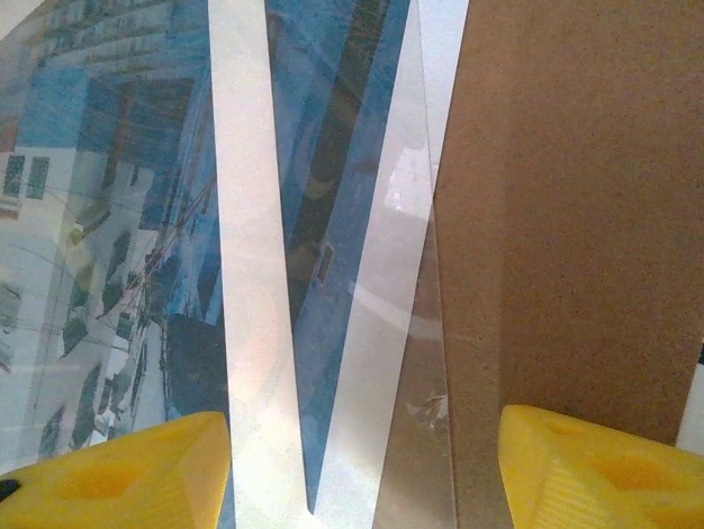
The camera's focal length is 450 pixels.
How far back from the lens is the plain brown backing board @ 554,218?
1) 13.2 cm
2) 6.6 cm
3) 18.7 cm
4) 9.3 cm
4) 9.3 cm
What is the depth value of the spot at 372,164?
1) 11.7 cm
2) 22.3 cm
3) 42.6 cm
1) 11.7 cm
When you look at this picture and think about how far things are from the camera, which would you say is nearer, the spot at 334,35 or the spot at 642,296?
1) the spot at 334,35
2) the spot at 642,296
2) the spot at 642,296
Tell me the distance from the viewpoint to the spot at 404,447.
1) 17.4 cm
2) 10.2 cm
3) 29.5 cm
2) 10.2 cm
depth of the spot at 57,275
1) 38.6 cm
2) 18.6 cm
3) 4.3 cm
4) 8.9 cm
2) 18.6 cm
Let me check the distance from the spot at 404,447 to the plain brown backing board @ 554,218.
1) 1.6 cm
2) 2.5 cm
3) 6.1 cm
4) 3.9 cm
3) 6.1 cm
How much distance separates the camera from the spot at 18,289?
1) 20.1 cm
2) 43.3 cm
1) 20.1 cm
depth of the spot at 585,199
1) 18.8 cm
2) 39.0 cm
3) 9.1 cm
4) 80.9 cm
3) 9.1 cm
